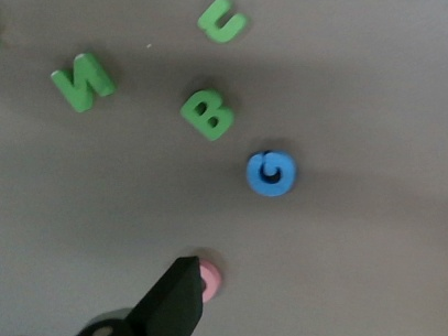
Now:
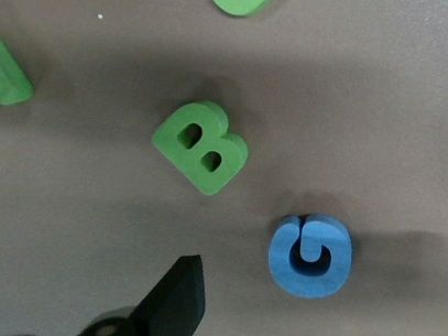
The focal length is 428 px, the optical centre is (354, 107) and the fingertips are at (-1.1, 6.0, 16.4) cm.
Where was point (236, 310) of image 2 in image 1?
[228, 206]
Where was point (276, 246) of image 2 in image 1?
[250, 167]
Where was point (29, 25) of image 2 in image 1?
[110, 52]
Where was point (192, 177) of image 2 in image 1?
[202, 131]
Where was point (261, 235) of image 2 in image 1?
[243, 162]
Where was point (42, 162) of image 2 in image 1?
[121, 127]
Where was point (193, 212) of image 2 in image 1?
[204, 151]
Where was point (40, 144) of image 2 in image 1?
[119, 117]
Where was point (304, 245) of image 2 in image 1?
[266, 166]
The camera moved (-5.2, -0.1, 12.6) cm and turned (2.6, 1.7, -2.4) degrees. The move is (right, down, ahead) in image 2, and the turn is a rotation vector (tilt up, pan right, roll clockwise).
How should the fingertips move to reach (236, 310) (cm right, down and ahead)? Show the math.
Match in image 1: (228, 206)
Lens distortion: small
With the camera's turn undone = (228, 206) rotated by (-2.6, -1.7, 2.4) degrees = (208, 222)
Shift in y = 222 - 310 = -88 px
Pixels from centre = 222 - 107 = 115 px
Depth = (focal length * move down - pixels from centre * move ahead) / shift = (428 * (-0.1) - 115 * 12.6) / (-88) = (-42.8 - 1449) / (-88) = -1491.8 / (-88) = 17.0 cm
Right of the camera = (x - centre x) * depth / focal length = (236 - 354) * 17.0 / 428 = -4.7 cm
Down from the camera = (y - centre y) * depth / focal length = (310 - 107) * 17.0 / 428 = 8.1 cm
Offset = (right, down, depth) - fingertips = (-4.7, 8.1, 17.0) - (-1.1, 6.0, 16.4) = (-3.6, 2.1, 0.6) cm
Is that point where the fingertips would close? no
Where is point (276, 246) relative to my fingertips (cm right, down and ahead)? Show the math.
Match in image 1: (250, 167)
Lens distortion: small
With the camera's turn undone = (250, 167) rotated by (-2.6, -1.7, 2.4) degrees = (233, 183)
Shift in y = 183 - 246 = -63 px
Pixels from centre = 183 - 107 = 76 px
Depth = (focal length * move down - pixels from centre * move ahead) / shift = (428 * (-0.1) - 76 * 12.6) / (-63) = (-42.8 - 957.6) / (-63) = -1000.4 / (-63) = 15.9 cm
Right of the camera = (x - centre x) * depth / focal length = (276 - 354) * 15.9 / 428 = -2.9 cm
Down from the camera = (y - centre y) * depth / focal length = (246 - 107) * 15.9 / 428 = 5.2 cm
Offset = (right, down, depth) - fingertips = (-2.9, 5.2, 15.9) - (-1.1, 6.0, 16.4) = (-1.8, -0.8, -0.5) cm
Is that point where the fingertips would close? yes
